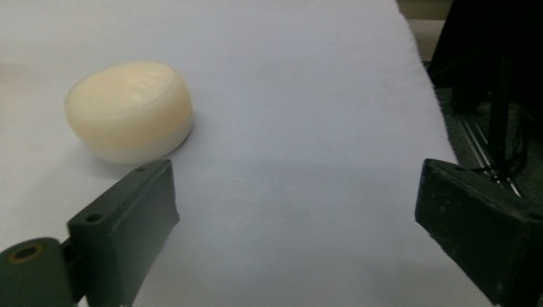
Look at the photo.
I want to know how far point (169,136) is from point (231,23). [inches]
Approx. 7.5 in.
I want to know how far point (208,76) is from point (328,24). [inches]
Approx. 5.7 in.
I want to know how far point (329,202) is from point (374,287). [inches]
Approx. 1.7 in.
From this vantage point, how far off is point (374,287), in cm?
Approx. 11.5 cm.
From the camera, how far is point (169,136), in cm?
Approx. 15.2 cm.
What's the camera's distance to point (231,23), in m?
Approx. 0.293 m.
